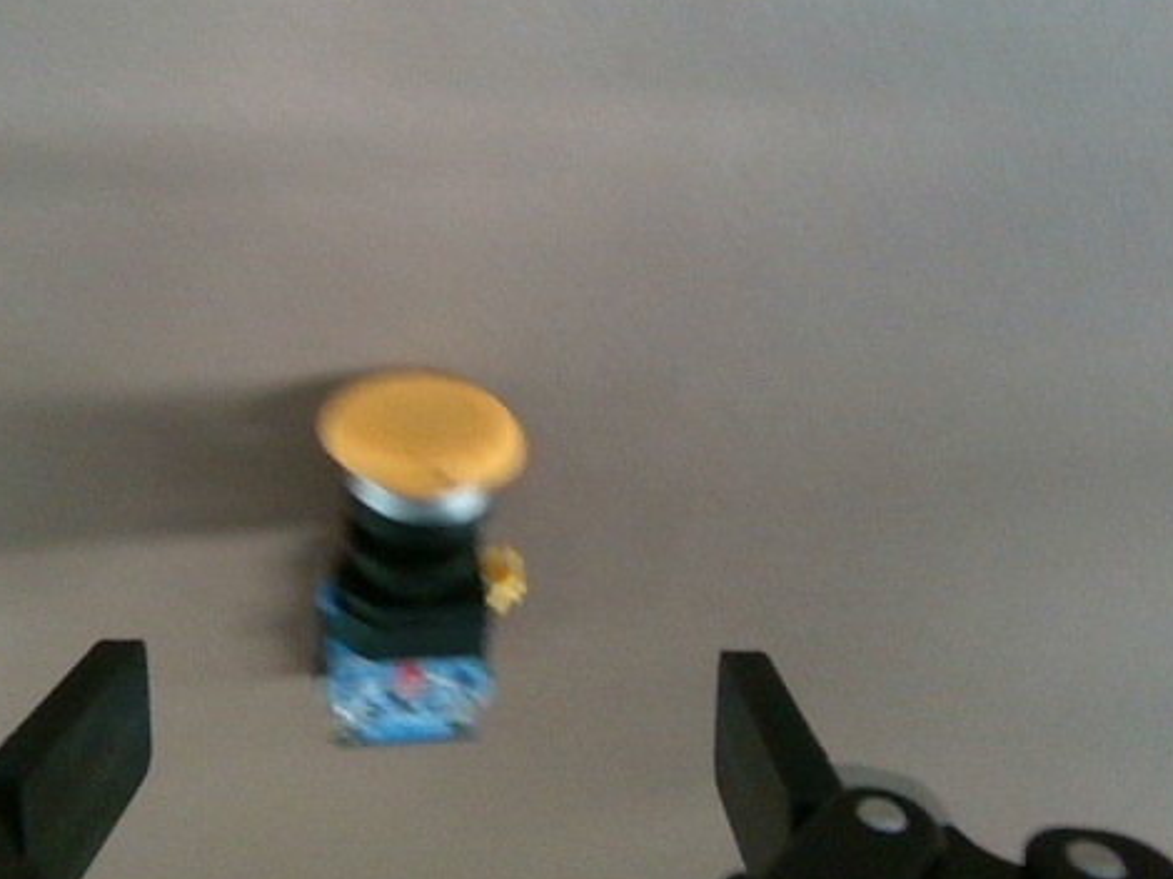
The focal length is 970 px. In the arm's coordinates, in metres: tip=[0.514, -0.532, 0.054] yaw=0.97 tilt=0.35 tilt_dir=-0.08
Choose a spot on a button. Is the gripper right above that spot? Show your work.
Button: at (418, 543)
Spot straight below the gripper: (413, 589)
Offset right in the image ≈ 0.002 m
Offset up in the image ≈ 0.012 m
Image right, in the arm's axes = (cos(yaw), sin(yaw)) = (cos(0.97), sin(0.97)) = (0.565, 0.825)
Image up, in the arm's axes = (-sin(yaw), cos(yaw)) = (-0.825, 0.565)
Move = offset right * image right + offset up * image up = 0.002 * (0.565, 0.825) + 0.012 * (-0.825, 0.565) = (-0.009, 0.008) m
New position = tip + move = (0.514, -0.532) + (-0.009, 0.008) = (0.505, -0.524) m
Distance to move = sqrt((-0.009)^2 + 0.008^2) = 0.012 m
Lined up (within 0.02 m)? 0.012 < 0.02, so yes
